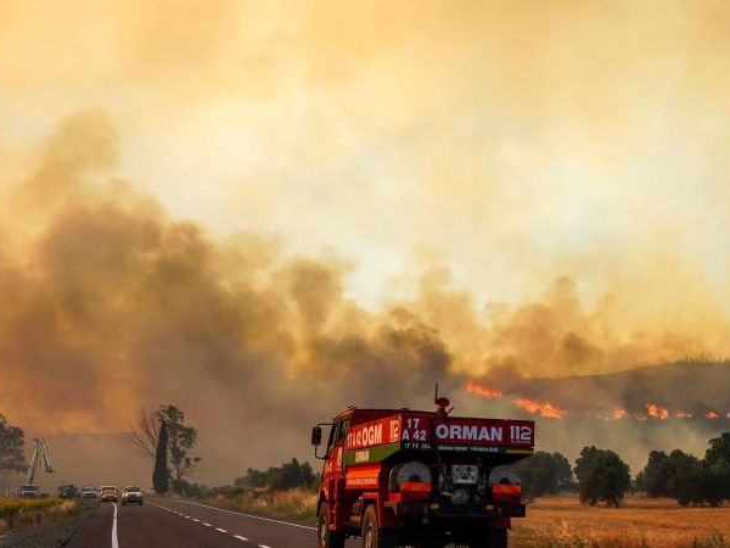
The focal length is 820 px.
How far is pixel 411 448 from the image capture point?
16074 mm

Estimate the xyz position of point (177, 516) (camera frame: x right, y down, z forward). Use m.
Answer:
(-11.12, 14.40, 47.87)

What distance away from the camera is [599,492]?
73.8m

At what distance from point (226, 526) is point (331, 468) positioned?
17.2 meters

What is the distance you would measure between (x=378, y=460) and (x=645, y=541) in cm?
1029

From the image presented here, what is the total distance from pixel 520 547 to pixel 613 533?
3348 millimetres

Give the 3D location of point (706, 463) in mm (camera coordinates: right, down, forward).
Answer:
(30400, 16974, 75019)

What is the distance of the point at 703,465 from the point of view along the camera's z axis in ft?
241

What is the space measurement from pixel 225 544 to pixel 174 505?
53.8 meters

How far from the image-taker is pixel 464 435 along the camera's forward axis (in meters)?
16.6

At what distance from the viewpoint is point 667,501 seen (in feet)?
265

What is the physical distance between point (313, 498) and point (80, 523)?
1499 centimetres

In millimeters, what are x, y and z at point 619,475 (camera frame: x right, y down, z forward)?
(22483, 17891, 73879)

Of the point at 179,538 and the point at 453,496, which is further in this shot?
the point at 179,538

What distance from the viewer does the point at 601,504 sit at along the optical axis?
72385mm

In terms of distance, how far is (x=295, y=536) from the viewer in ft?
94.2

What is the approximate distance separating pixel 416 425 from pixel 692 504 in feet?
206

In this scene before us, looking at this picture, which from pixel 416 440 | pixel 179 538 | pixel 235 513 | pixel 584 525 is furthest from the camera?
pixel 235 513

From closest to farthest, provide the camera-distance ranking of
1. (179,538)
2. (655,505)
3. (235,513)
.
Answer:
(179,538)
(235,513)
(655,505)

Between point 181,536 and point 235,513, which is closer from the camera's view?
point 181,536

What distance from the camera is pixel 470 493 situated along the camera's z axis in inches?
669

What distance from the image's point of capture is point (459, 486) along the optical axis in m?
16.9

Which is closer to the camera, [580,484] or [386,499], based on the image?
[386,499]
